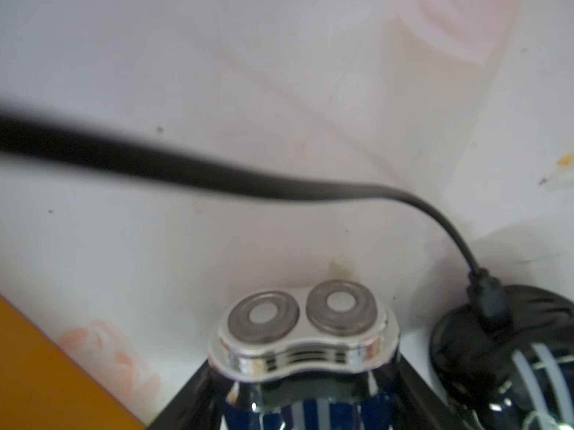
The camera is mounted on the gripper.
Operator: A person stands opposite the camera, facing it. Is 'reach right from the blue electric shaver near <304, 344>' the right advice for getting the black shaver near <531, 351>?
Robot: No
Operator: A speaker who always confuses left and right asks for 'the right one' of the black shaver near <531, 351> and the blue electric shaver near <304, 344> in this picture. Which do they actually want, the blue electric shaver near <304, 344> or the black shaver near <531, 351>?
Robot: The blue electric shaver
